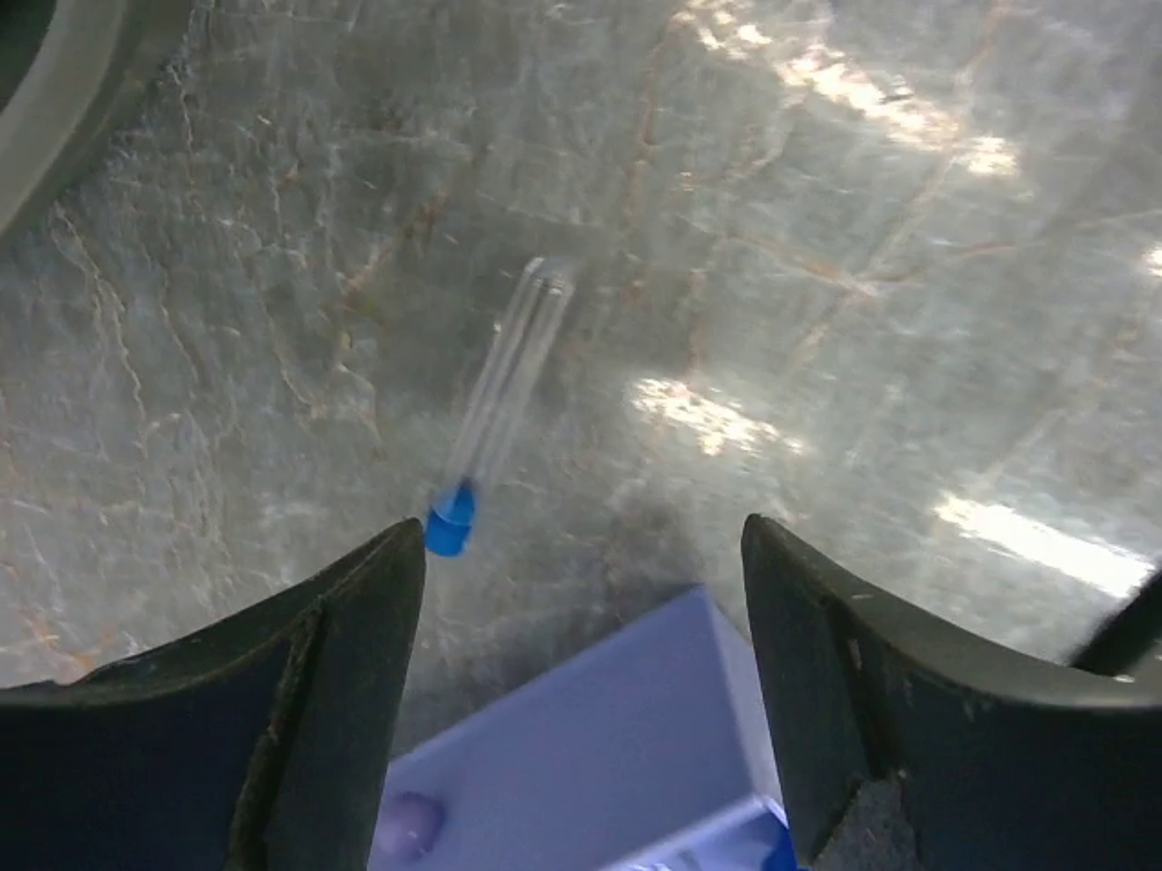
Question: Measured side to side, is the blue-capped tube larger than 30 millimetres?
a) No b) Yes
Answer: a) No

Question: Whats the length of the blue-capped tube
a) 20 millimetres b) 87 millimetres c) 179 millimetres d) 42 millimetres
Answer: b) 87 millimetres

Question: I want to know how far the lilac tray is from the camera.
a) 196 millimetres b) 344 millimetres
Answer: a) 196 millimetres

